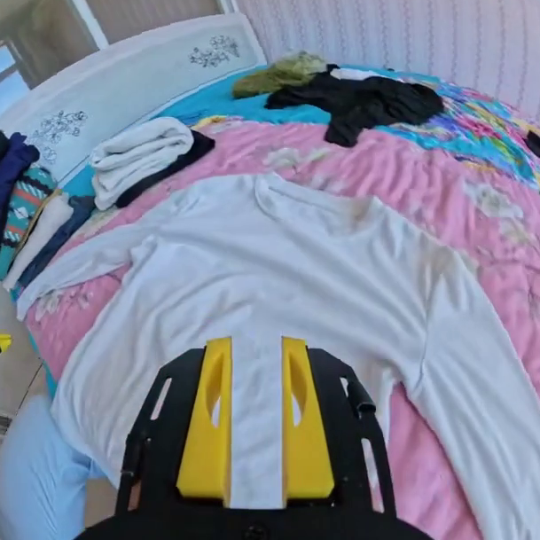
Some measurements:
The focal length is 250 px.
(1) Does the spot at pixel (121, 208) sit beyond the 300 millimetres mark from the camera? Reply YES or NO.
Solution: YES
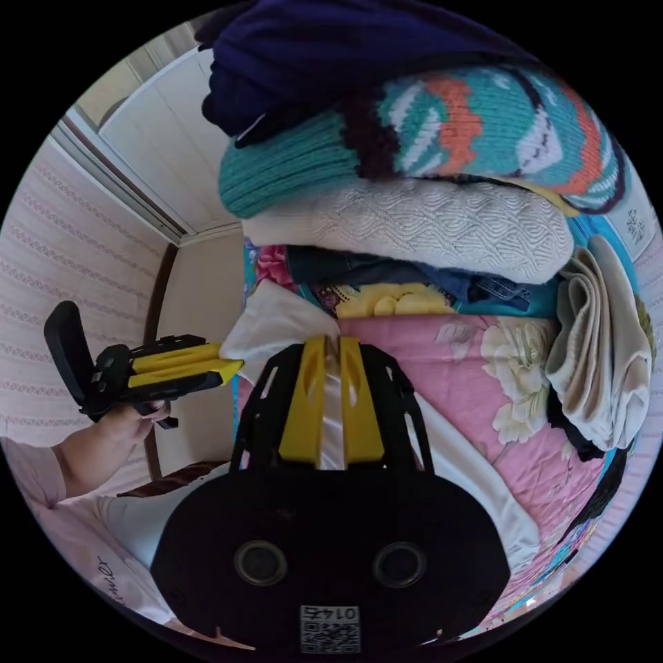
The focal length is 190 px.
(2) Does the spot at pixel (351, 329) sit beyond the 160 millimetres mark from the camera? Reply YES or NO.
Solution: YES
